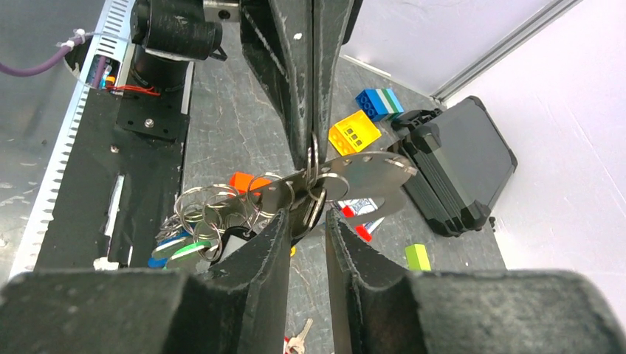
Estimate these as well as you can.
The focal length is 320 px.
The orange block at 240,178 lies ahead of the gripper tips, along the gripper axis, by 7.0 inches.
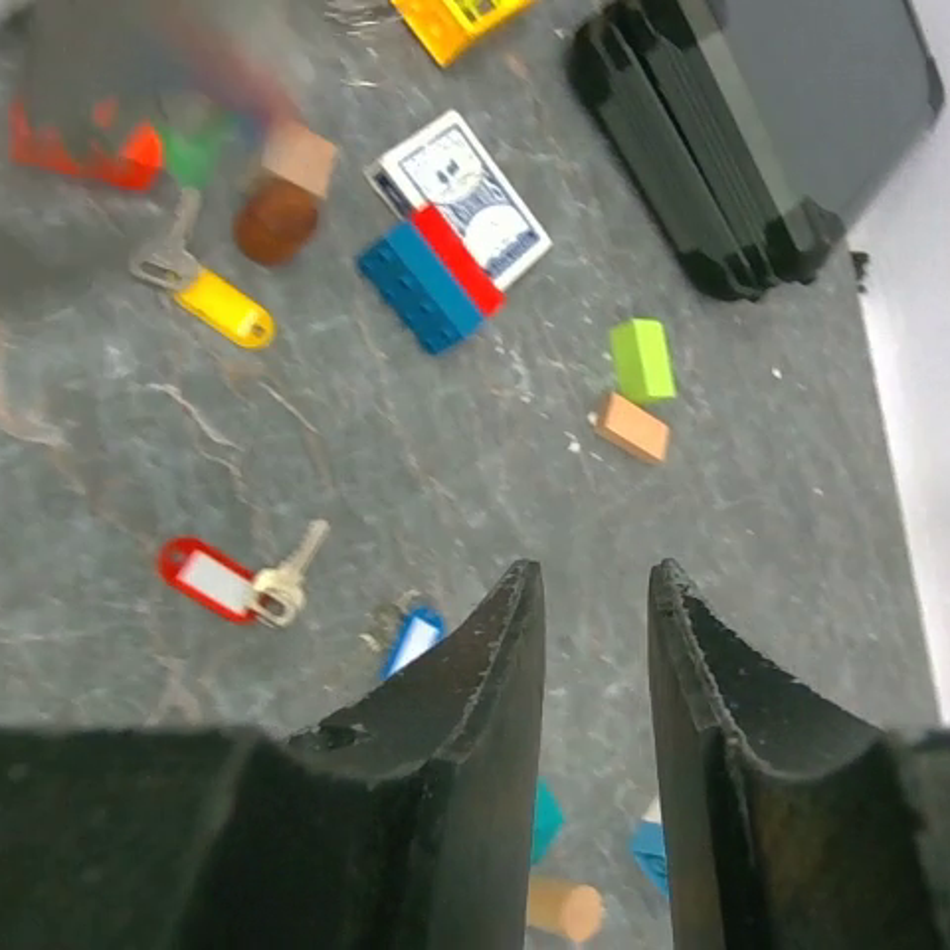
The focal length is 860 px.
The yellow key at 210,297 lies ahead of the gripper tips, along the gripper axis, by 8.6 inches.
